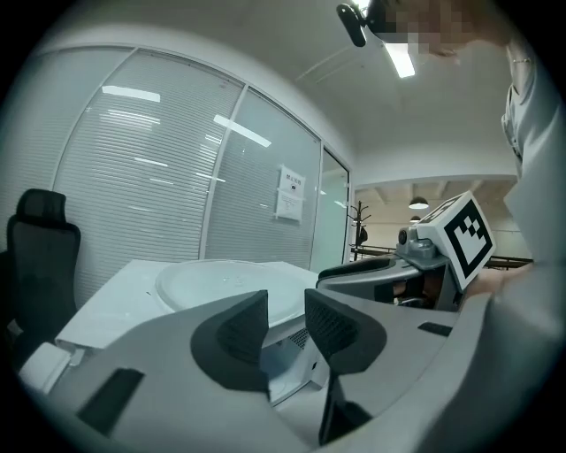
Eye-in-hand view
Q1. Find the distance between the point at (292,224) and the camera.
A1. Roughly 122.7 cm from the viewpoint.

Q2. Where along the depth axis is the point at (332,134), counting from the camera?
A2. The point at (332,134) sits about 170.2 cm away.

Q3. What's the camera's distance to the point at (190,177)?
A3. It's roughly 68.1 cm from the lens.

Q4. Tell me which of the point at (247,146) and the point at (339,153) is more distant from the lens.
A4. It would be the point at (339,153).

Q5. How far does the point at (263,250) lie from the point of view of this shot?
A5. Looks like 103.6 cm.

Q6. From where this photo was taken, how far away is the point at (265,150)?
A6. The point at (265,150) sits about 101.4 cm away.

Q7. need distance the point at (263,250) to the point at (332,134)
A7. Just about 190.0 cm.

